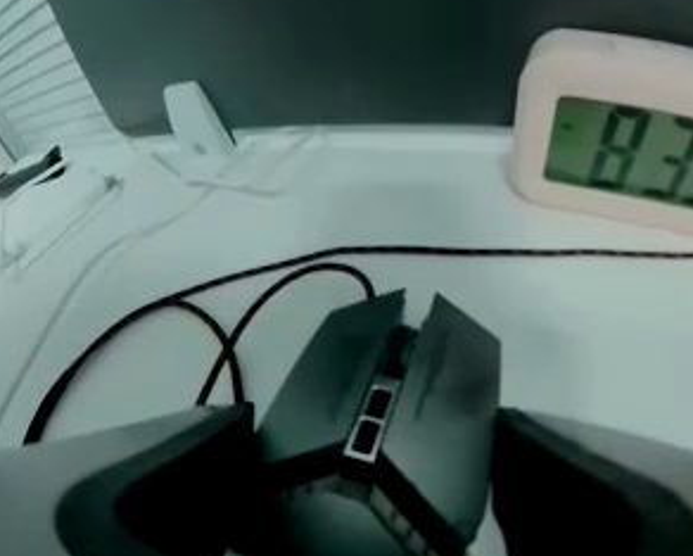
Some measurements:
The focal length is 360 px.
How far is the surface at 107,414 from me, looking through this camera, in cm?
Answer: 13.7cm
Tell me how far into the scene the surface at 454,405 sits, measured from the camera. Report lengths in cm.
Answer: 10.2cm
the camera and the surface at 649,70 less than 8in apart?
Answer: yes
